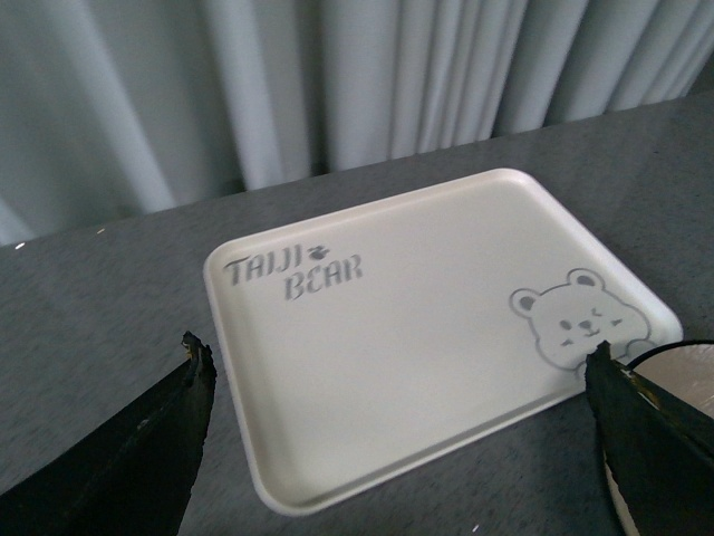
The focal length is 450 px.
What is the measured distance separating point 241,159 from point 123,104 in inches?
5.40

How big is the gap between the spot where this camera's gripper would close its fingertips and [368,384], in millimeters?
268

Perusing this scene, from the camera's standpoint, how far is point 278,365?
37.5 cm

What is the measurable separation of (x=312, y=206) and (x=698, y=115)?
0.596 meters

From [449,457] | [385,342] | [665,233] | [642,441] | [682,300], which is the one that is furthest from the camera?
[665,233]

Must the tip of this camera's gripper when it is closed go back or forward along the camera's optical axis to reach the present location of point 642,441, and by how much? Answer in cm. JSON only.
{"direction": "back", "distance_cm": 2.0}

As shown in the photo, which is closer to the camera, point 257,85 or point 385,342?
point 385,342

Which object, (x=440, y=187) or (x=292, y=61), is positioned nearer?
(x=292, y=61)

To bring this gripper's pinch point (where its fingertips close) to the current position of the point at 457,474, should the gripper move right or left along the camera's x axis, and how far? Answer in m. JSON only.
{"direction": "right", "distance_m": 0.063}

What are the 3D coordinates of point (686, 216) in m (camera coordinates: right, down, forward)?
(0.377, -0.067, 0.503)

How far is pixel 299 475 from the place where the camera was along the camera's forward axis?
30.3cm

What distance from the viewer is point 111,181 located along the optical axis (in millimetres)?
479

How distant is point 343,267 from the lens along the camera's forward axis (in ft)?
1.496

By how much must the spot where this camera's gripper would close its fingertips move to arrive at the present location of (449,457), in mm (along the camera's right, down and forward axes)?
(58, 111, 220)

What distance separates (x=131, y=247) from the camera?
0.472m

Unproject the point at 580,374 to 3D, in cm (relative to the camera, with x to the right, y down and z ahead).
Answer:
(18.7, 8.3, 36.9)

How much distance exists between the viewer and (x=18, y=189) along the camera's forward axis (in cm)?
43.4

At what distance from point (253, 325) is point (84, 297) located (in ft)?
0.563

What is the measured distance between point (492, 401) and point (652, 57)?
1.785ft

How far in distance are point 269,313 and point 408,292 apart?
0.442ft

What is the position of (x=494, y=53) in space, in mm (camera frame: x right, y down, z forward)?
(150, -241, 481)

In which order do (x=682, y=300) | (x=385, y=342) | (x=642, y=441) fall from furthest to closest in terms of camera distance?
1. (x=682, y=300)
2. (x=385, y=342)
3. (x=642, y=441)

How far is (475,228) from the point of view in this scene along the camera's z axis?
496 millimetres

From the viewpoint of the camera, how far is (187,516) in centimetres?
28.1

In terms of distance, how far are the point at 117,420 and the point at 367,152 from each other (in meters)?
0.499

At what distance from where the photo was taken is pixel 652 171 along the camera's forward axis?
1.842 ft

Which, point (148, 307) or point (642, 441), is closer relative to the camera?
point (642, 441)
